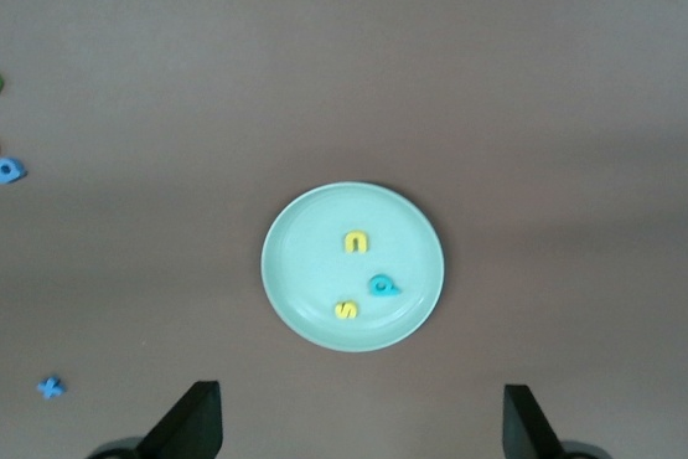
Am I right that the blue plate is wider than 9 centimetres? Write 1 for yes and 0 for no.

1

